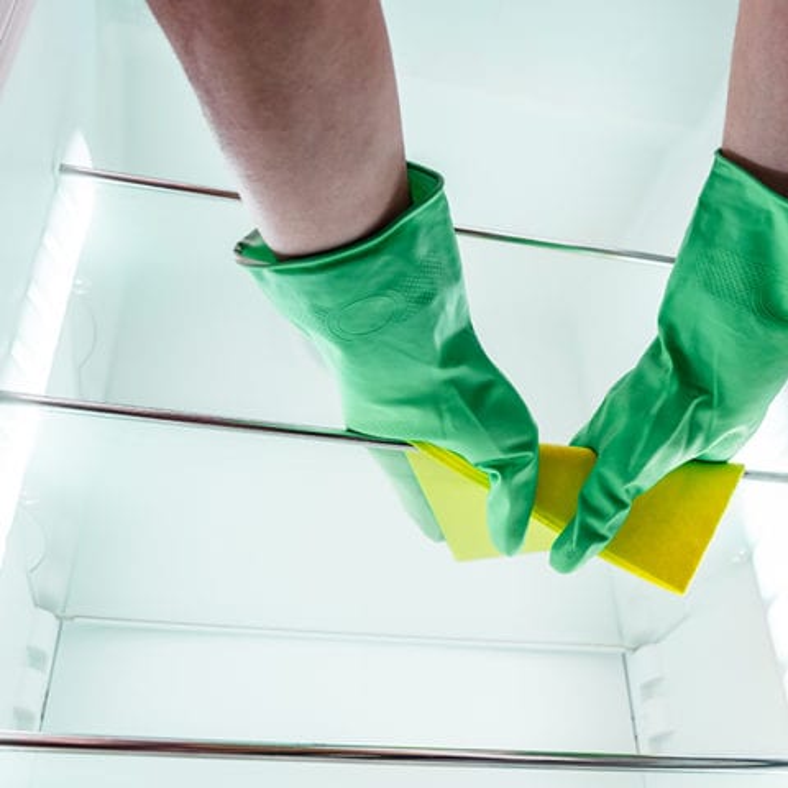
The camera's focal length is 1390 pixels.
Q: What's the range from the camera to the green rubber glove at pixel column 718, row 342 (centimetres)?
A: About 78.3 centimetres from the camera.
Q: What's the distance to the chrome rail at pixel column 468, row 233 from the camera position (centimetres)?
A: About 102.3 centimetres.
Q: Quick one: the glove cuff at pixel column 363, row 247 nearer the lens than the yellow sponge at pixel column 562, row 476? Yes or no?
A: yes
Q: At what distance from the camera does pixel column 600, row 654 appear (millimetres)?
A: Roughly 1225 millimetres from the viewpoint.
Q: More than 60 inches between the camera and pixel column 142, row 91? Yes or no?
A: no
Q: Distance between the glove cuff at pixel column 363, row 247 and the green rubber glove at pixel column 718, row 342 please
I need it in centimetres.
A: About 21.8 centimetres apart.
